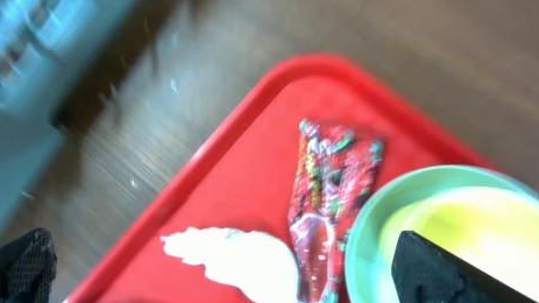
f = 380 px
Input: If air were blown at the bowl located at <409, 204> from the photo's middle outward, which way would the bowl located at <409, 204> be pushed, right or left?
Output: right
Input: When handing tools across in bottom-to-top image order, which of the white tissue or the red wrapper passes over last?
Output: the red wrapper
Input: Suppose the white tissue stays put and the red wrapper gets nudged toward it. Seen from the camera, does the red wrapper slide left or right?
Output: left
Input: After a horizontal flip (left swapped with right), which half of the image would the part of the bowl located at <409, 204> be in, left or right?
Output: left
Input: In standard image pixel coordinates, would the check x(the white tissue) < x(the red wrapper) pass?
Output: yes
